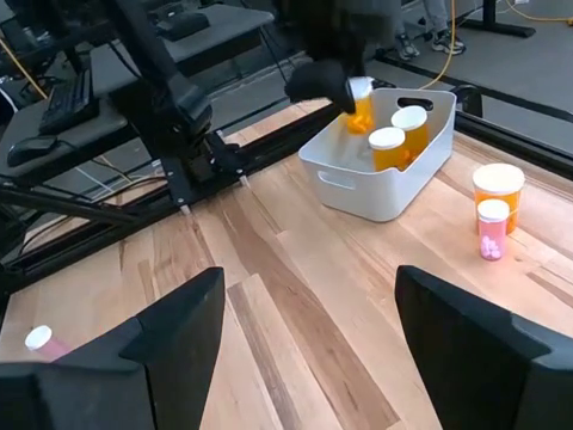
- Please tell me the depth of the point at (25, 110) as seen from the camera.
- 1.265 metres
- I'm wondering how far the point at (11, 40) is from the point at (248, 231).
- 3.505 metres
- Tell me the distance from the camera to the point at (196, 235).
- 0.574 metres
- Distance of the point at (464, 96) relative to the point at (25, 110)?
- 1.339 metres
